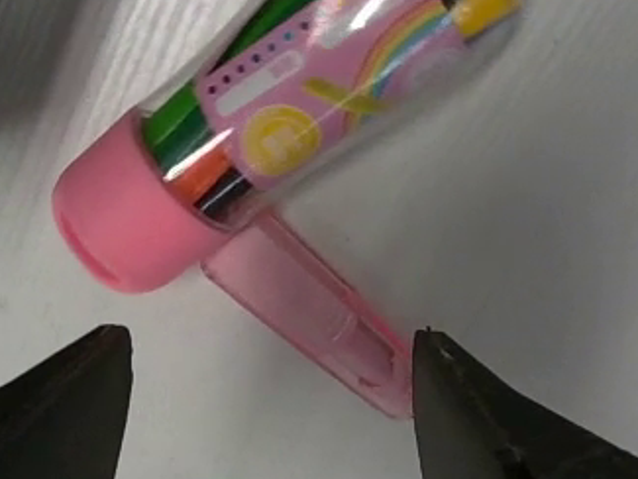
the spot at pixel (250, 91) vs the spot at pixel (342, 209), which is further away The spot at pixel (342, 209).
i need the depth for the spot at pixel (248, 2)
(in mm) 216 mm.
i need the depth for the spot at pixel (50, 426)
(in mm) 103 mm.
